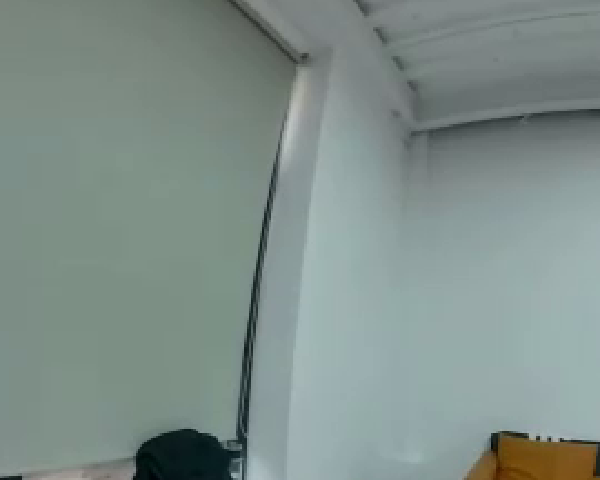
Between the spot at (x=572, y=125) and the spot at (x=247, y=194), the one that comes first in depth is the spot at (x=247, y=194).
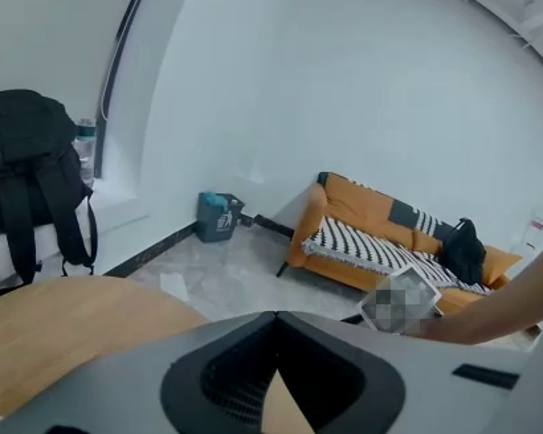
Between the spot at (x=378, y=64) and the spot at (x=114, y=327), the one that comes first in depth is the spot at (x=114, y=327).
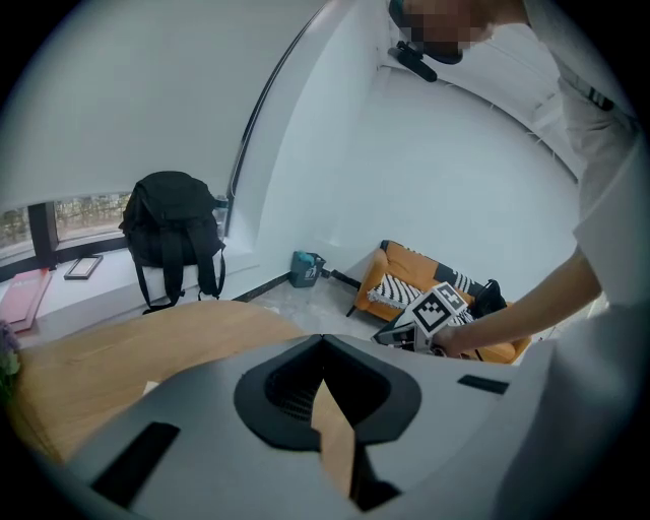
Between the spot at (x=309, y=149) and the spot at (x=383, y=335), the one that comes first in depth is the spot at (x=383, y=335).
